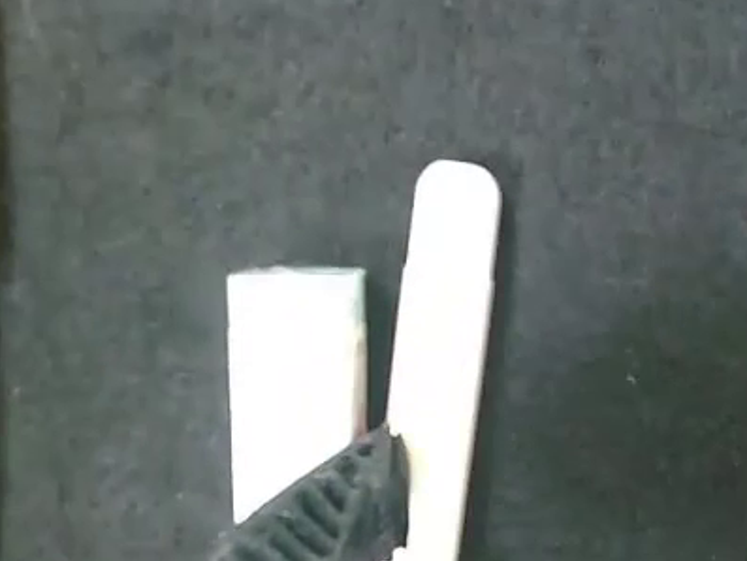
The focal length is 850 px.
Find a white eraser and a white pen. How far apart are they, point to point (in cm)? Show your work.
White eraser: at (296, 388), depth ~ 12.2 cm
White pen: at (437, 396), depth ~ 12.6 cm
Offset across the image ~ 2.0 cm
Depth offset = 12.6 - 12.2 = 0.4 cm
Total distance = sqrt(offset across the image**2 + depth offset**2) = sqrt(2.0**2 + 0.4**2) = 2.0 cm
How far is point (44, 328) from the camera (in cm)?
13.3
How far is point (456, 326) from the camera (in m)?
0.124
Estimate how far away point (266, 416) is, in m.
0.123
